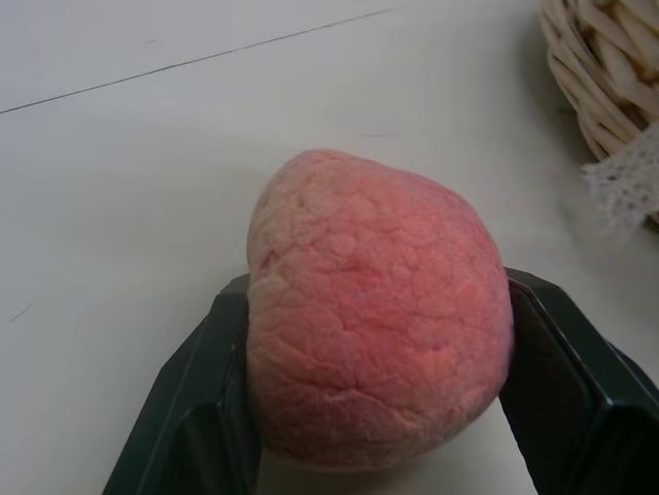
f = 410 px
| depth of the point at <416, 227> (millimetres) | 65 |
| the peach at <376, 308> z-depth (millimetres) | 59 |
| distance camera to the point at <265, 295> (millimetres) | 64 |
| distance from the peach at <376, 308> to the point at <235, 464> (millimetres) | 32 |
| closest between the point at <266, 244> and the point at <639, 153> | point at <266, 244> |
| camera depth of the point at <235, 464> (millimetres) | 61 |
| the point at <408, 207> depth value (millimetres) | 67 |
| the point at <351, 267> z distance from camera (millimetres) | 61 |
